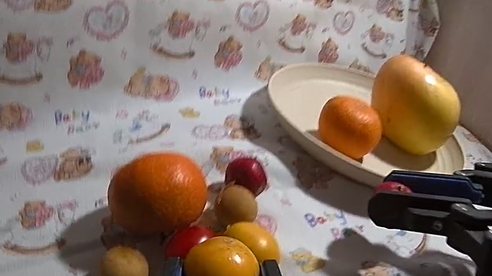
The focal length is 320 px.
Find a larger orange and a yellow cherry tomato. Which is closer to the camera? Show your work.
Larger orange: pixel (157, 193), depth: about 14.3 cm
Yellow cherry tomato: pixel (220, 268), depth: about 10.9 cm
Depths: 10.9 < 14.3
Closer: yellow cherry tomato
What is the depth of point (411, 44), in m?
0.380
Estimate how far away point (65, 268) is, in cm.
15.1
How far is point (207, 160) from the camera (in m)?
0.223
